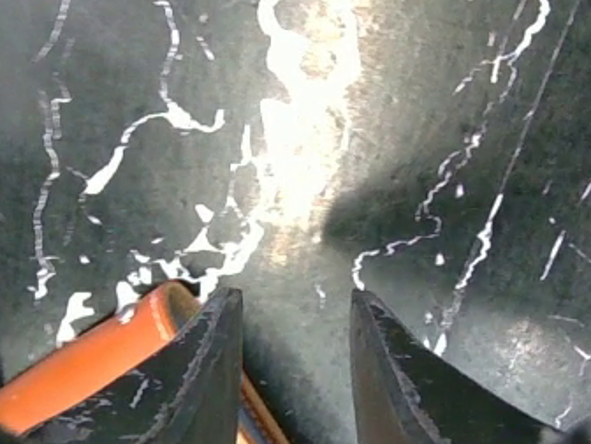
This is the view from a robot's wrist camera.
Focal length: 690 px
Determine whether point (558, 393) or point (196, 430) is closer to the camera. point (196, 430)
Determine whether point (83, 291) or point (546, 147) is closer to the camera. point (546, 147)
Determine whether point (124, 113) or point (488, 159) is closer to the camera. point (488, 159)
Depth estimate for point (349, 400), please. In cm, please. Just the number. 18.2
